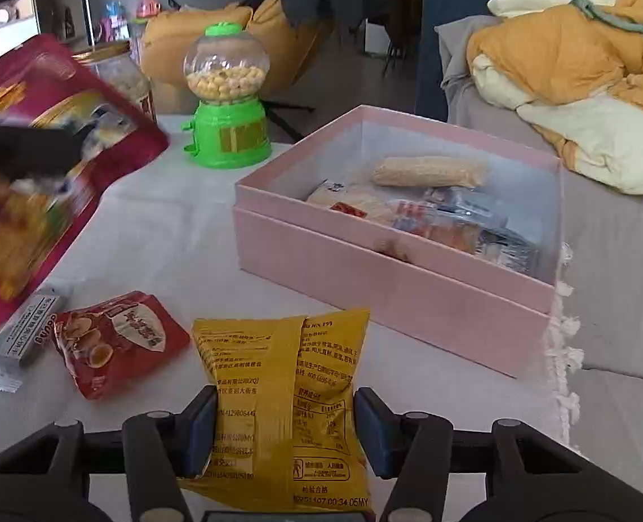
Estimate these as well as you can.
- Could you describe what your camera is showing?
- My black gripper is positioned around a yellow packet on a white-covered table, with a pink box of packaged items, other snack packets and a green dispenser nearby, and bedding on a grey surface behind.
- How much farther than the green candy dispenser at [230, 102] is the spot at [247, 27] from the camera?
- ~97.2 cm
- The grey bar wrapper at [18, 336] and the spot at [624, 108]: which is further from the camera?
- the spot at [624, 108]
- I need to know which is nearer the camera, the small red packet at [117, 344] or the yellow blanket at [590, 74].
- the small red packet
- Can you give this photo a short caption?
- Gripping a snack packet over a table
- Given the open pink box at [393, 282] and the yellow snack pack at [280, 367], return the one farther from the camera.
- the open pink box
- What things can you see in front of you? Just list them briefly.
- Snack packets, pink box, green dispenser, jar, bedding
